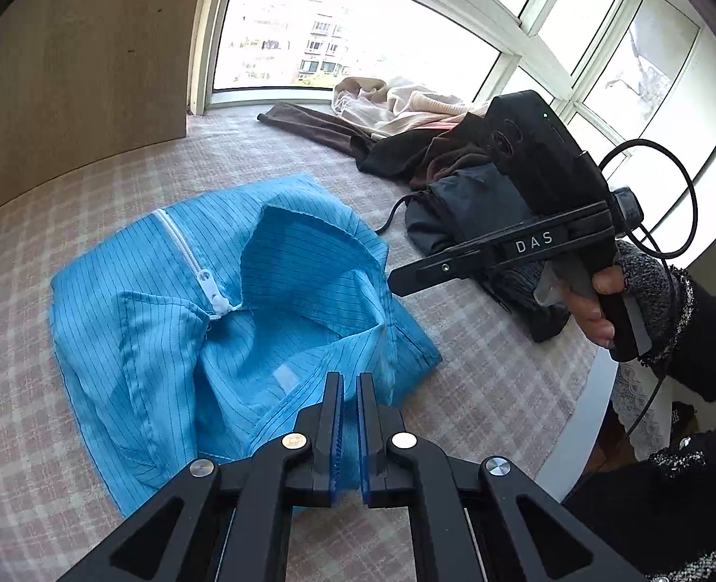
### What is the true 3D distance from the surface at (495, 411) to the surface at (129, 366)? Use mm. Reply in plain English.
The surface at (495, 411) and the surface at (129, 366) are 308 millimeters apart.

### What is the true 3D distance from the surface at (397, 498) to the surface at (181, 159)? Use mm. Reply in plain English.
The surface at (397, 498) and the surface at (181, 159) are 432 millimeters apart.

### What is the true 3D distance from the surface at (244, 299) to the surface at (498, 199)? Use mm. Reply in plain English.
The surface at (244, 299) and the surface at (498, 199) are 317 millimeters apart.

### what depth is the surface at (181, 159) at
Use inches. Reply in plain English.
Looking through the camera, the surface at (181, 159) is about 13.0 inches away.

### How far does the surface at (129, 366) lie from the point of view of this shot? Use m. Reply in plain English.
Looking through the camera, the surface at (129, 366) is about 0.132 meters away.

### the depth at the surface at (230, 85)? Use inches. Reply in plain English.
The camera sees the surface at (230, 85) at a depth of 17.5 inches.

